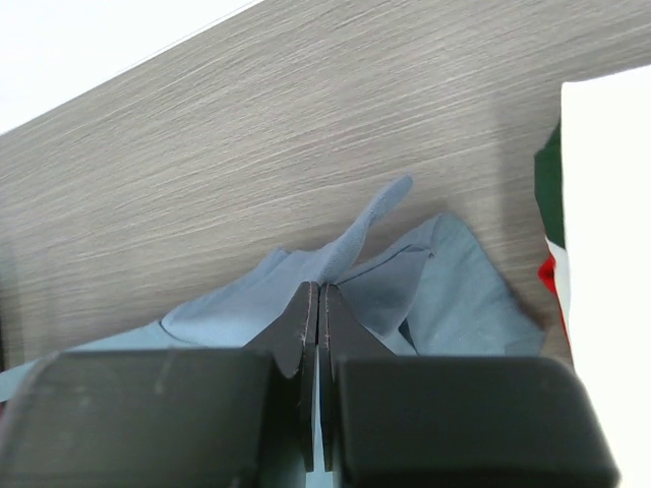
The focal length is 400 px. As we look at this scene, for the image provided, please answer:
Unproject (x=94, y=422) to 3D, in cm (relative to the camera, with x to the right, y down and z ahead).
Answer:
(-1.8, 1.4, 3.1)

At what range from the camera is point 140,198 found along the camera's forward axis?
458mm

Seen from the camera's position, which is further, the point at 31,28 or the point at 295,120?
the point at 31,28

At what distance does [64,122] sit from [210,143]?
0.258 m

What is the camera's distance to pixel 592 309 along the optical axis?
0.566ft

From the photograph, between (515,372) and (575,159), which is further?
(575,159)

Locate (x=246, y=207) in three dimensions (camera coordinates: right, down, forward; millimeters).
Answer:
(-79, -35, 394)

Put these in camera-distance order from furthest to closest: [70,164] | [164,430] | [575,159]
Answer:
[70,164], [575,159], [164,430]

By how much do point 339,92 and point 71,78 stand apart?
365 millimetres

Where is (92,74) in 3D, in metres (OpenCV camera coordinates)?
(-0.292, -0.210, 0.489)

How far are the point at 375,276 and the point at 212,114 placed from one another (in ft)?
0.816

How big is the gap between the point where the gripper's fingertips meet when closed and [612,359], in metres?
0.130

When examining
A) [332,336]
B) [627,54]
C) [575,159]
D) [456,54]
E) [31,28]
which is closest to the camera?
[332,336]

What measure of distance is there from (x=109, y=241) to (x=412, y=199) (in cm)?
37.0

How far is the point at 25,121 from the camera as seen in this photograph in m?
0.563

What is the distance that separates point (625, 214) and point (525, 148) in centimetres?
13.2

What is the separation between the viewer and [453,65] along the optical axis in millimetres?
312

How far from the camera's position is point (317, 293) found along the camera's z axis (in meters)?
0.129

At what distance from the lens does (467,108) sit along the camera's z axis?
1.006 feet

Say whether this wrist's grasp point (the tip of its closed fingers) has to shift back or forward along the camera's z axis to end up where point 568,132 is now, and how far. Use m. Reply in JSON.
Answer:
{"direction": "forward", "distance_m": 0.030}

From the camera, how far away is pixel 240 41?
1.318ft

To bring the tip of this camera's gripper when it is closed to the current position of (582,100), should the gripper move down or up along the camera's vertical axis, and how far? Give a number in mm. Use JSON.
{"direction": "up", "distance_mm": 83}

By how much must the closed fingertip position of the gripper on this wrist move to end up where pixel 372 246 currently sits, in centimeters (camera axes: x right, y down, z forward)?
(4.1, -1.5, 18.7)

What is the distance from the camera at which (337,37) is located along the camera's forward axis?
0.356m

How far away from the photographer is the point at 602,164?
17.5 cm

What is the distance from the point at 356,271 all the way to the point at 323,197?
7.7 centimetres

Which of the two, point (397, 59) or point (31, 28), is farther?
point (31, 28)
